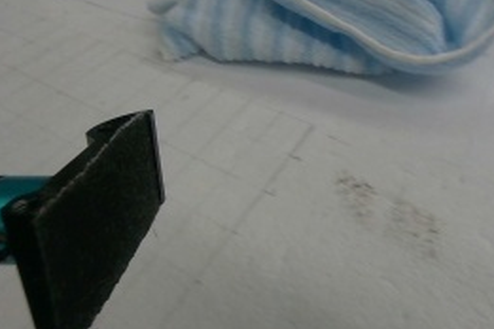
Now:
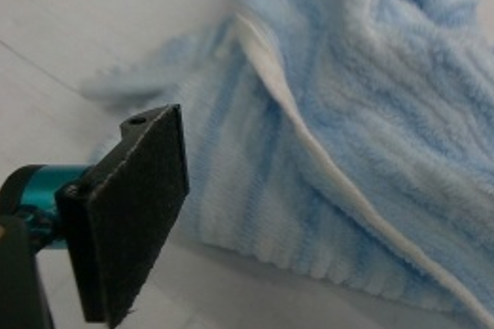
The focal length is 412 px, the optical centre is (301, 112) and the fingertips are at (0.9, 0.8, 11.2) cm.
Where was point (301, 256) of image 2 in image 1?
[276, 43]
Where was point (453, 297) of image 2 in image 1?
[356, 45]
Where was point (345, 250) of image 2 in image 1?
[299, 39]
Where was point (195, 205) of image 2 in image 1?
[218, 26]
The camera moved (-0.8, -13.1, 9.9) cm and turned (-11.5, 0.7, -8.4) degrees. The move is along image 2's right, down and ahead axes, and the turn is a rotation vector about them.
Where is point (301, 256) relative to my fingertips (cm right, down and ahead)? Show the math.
In image 1: (276, 43)
Lens distortion: small
Corrected for the turn = (276, 43) rotated by (11.5, -0.7, 8.4) degrees = (287, -50)
Parallax in y = -50 - 256 = -306 px
Pixels from centre = -50 - 112 = -162 px
Depth = (focal length * move down - pixels from centre * move ahead) / parallax = (412 * (-13.1) - (-162) * 9.9) / (-306) = (-5397.2 - (-1603.8)) / (-306) = -3793.4 / (-306) = 12.4 cm
Right of the camera = (x - centre x) * depth / focal length = (301 - 301) * 12.4 / 412 = 0.0 cm
Down from the camera = (y - centre y) * depth / focal length = (256 - 112) * 12.4 / 412 = 4.3 cm
Offset = (right, down, depth) - fingertips = (0.0, 4.3, 12.4) - (0.9, 0.8, 11.2) = (-0.9, 3.5, 1.2) cm
Between the fingers? no
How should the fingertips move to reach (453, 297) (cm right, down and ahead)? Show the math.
In image 1: (356, 45)
Lens distortion: small
Corrected for the turn = (356, 45) rotated by (11.5, -0.7, 8.4) degrees = (370, -34)
Parallax in y = -34 - 297 = -331 px
Pixels from centre = -34 - 112 = -146 px
Depth = (focal length * move down - pixels from centre * move ahead) / parallax = (412 * (-13.1) - (-146) * 9.9) / (-331) = (-5397.2 - (-1445.4)) / (-331) = -3951.8 / (-331) = 11.9 cm
Right of the camera = (x - centre x) * depth / focal length = (453 - 301) * 11.9 / 412 = 4.4 cm
Down from the camera = (y - centre y) * depth / focal length = (297 - 112) * 11.9 / 412 = 5.3 cm
Offset = (right, down, depth) - fingertips = (4.4, 5.3, 11.9) - (0.9, 0.8, 11.2) = (3.5, 4.5, 0.7) cm
Between the fingers? no
